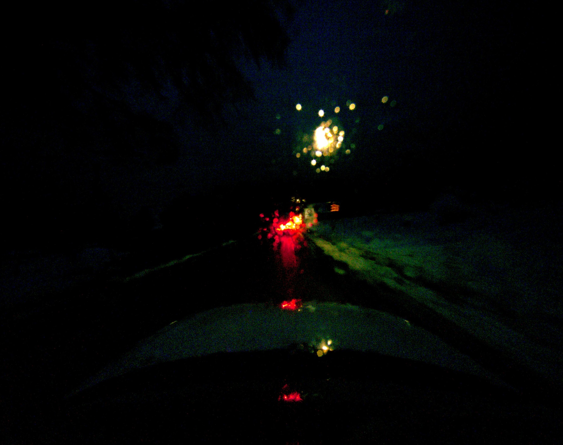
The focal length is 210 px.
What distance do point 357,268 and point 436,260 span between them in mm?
4208

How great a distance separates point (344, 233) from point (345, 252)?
16138 millimetres

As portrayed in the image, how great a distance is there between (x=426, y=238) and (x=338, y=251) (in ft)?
25.7

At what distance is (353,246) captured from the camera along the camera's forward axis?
13569 millimetres

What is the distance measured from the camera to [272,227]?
25.9 m

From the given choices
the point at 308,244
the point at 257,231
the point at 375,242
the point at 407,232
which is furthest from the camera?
the point at 257,231

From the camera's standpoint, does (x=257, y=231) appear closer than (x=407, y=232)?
No

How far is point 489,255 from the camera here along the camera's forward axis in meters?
8.32

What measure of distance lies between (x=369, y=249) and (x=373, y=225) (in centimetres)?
2083

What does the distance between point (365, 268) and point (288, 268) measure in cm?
254

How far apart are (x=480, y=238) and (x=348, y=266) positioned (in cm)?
1009

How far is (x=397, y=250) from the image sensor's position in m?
11.5

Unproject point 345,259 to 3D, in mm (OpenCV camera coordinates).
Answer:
(2343, 1476, 8245)

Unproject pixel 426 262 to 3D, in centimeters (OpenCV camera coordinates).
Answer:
(542, 158, 810)

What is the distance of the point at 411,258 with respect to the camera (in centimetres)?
923

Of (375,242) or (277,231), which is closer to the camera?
(375,242)

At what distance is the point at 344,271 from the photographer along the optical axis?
21.6ft

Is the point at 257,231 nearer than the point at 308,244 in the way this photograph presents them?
No

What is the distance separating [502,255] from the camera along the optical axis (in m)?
8.14

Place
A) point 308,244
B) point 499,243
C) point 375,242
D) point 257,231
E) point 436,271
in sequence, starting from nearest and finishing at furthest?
1. point 436,271
2. point 499,243
3. point 375,242
4. point 308,244
5. point 257,231

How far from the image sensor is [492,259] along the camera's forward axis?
304 inches

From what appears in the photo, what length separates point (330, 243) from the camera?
13.9 metres

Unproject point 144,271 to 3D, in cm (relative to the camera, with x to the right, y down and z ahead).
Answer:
(-609, 214, 911)
